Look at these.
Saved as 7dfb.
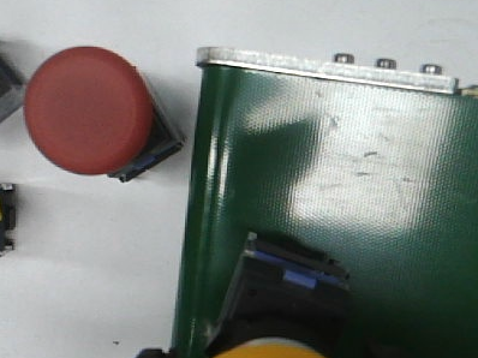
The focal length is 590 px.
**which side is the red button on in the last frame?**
left

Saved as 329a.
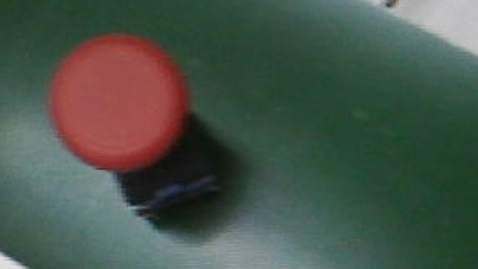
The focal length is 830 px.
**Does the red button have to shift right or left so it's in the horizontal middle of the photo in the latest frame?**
right

